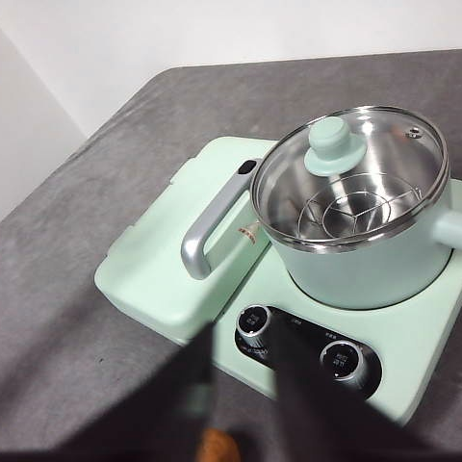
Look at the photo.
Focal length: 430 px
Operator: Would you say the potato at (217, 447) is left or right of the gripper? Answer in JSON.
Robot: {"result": "left"}
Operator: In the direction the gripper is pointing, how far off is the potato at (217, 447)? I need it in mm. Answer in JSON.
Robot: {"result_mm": 160}
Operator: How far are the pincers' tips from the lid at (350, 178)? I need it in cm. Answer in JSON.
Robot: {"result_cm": 26.9}
